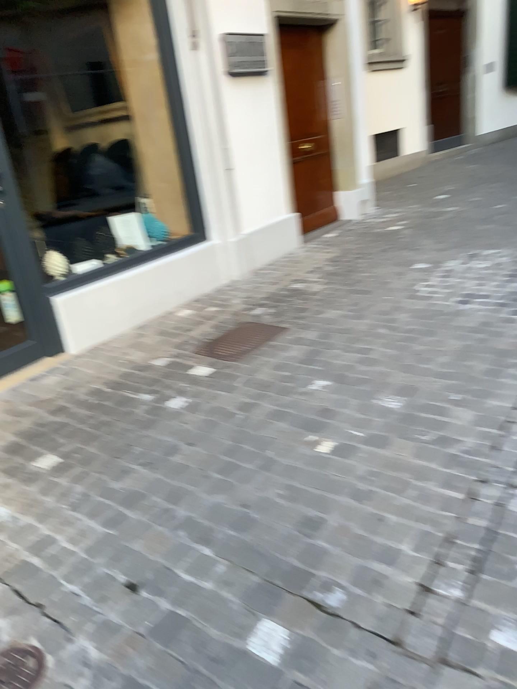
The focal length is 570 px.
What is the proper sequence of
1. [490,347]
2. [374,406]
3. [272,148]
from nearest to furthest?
[374,406] → [490,347] → [272,148]

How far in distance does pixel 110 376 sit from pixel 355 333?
1399 millimetres

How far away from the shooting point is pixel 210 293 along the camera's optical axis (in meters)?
4.35

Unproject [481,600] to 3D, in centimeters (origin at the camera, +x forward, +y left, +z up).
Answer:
(152, -60, -70)

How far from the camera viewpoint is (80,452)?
2.47m

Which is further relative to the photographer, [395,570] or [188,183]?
[188,183]

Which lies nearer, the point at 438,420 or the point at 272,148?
the point at 438,420

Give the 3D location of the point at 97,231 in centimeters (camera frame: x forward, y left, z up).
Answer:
(436, 122, 80)

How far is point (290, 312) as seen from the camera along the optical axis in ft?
12.4

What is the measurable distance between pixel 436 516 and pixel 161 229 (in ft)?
11.0

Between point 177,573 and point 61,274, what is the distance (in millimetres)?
2350

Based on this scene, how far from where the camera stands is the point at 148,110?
436cm

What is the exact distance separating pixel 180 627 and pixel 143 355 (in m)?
2.00

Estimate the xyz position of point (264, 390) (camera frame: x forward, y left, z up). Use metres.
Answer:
(2.82, -0.03, -0.26)

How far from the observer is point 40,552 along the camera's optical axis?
6.29ft

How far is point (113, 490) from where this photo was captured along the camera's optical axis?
2.19 meters

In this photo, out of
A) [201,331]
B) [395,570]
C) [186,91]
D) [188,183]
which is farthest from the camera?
[188,183]

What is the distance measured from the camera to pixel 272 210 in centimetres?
492

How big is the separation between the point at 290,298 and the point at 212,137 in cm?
135

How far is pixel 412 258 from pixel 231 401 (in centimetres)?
239

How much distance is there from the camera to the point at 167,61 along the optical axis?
4.06 metres

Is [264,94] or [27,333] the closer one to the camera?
[27,333]

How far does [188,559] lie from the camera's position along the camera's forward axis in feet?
5.91
